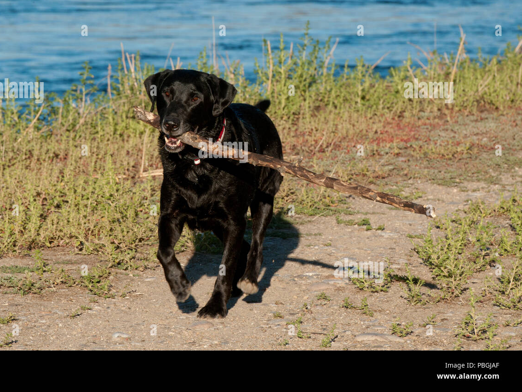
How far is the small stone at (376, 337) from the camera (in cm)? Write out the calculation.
Endpoints: (354, 338), (403, 338)
Real size ≈ 30.3 cm
Size in the image = 403 − 354 = 49 px
Focal length ≈ 700 px
Distance from the camera = focal length × real size ÷ size in the image = 700 × 30.3 ÷ 49 = 432.9 cm
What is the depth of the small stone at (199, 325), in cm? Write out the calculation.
Endpoints: (187, 327), (214, 325)
Real size ≈ 17.5 cm
Size in the image = √((214 − 187)² + (327 − 325)²) = 27 px
Distance from the camera = focal length × real size ÷ size in the image = 700 × 17.5 ÷ 27 = 453.7 cm
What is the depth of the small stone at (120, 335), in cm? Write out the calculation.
Endpoints: (111, 335), (129, 335)
Real size ≈ 10.9 cm
Size in the image = 129 − 111 = 18 px
Distance from the camera = focal length × real size ÷ size in the image = 700 × 10.9 ÷ 18 = 423.9 cm
